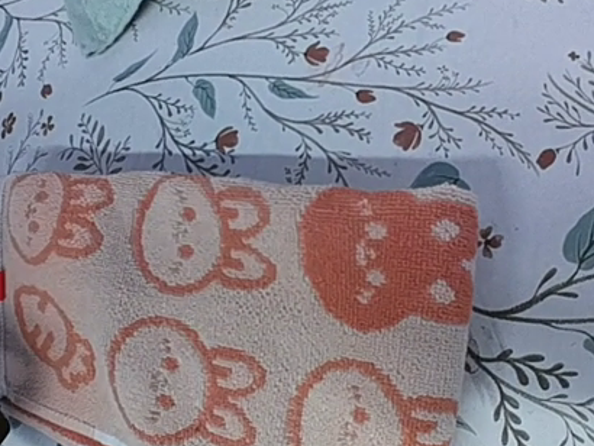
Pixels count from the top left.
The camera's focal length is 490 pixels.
Please tell me the depth of the spot at pixel x=429, y=18 as seen from the camera. [inches] No need to be exact. Just the number.
7

How far from the camera would you say the spot at pixel x=387, y=90 is? [inches] No need to be exact. Just the number.
7

How far does the spot at pixel x=16, y=120 lie from the point of view of this shot? [inches] No need to be exact. Just the number.
11

